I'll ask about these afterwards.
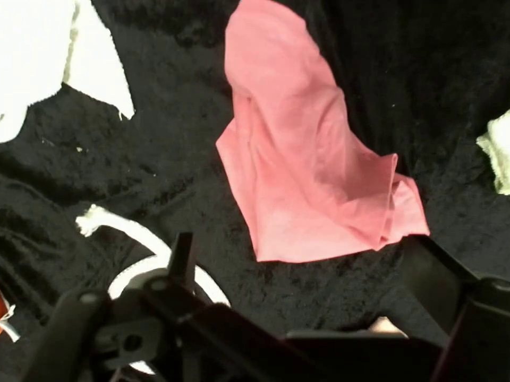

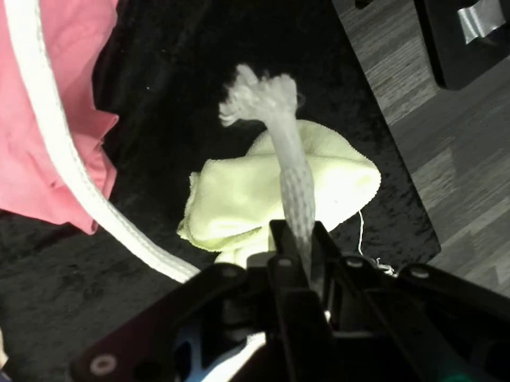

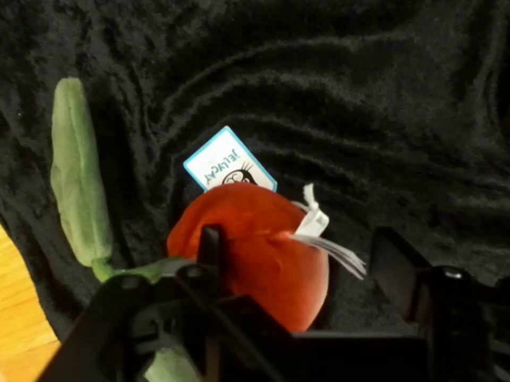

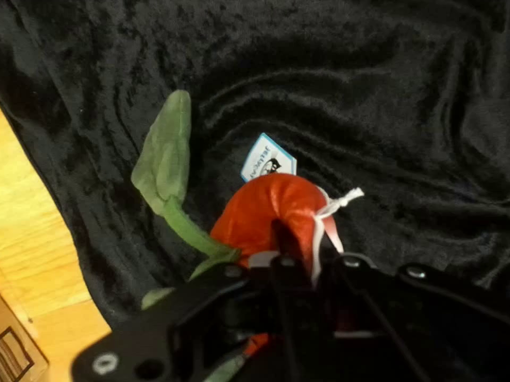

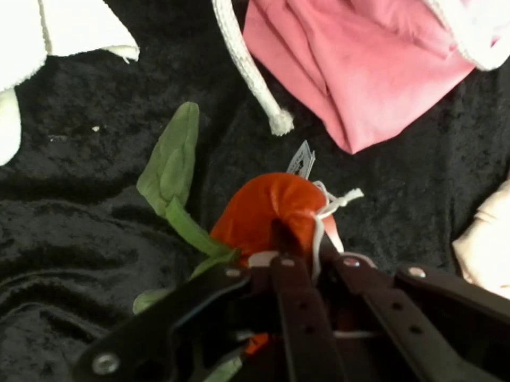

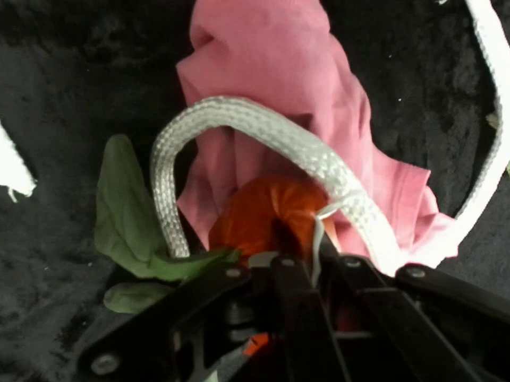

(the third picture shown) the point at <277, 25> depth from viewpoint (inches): 7
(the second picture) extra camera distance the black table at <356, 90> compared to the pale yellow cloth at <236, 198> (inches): 2
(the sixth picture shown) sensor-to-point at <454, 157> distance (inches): 11
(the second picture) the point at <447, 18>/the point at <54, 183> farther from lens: point at <447, 18>
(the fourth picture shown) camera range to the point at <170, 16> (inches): 9
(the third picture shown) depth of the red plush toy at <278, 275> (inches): 6
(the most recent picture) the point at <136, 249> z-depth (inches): 8
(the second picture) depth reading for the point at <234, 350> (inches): 5
